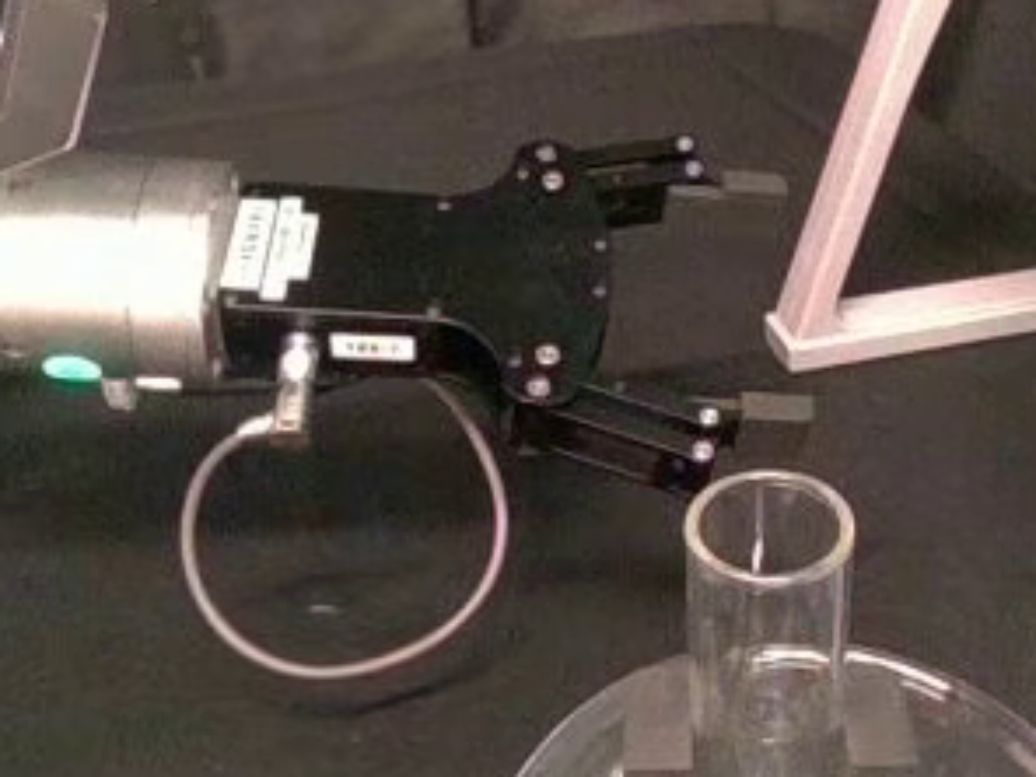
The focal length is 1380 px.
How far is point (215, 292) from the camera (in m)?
0.337
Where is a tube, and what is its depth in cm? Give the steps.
Position in the image: (768, 530)
Endpoints: (694, 731), (841, 731)
Apparent size = 841 − 694 = 147 px
Real size ≈ 1.5 cm
Distance from the camera = focal length × real size ÷ apparent size = 1380 × 1.5 ÷ 147 = 14.1 cm
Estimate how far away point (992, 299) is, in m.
0.548
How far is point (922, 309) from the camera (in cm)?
53.7
